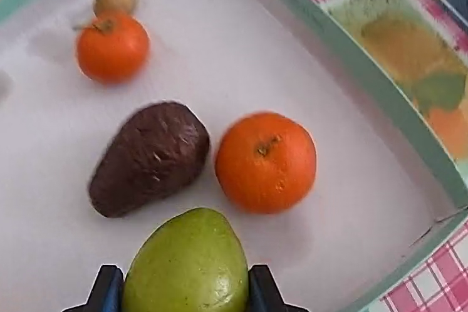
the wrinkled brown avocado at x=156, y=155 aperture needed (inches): 1.3
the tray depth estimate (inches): 6.9
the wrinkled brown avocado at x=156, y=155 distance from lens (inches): 5.5
